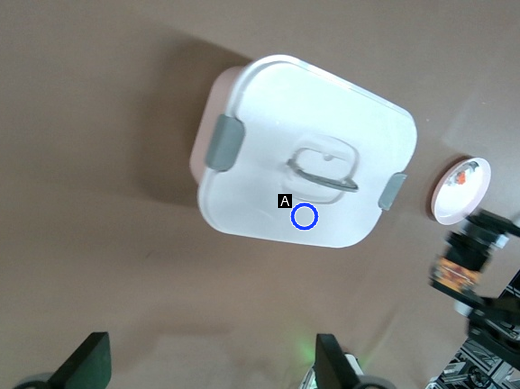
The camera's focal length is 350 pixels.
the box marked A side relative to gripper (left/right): right
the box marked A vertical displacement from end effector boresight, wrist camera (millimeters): up: 36
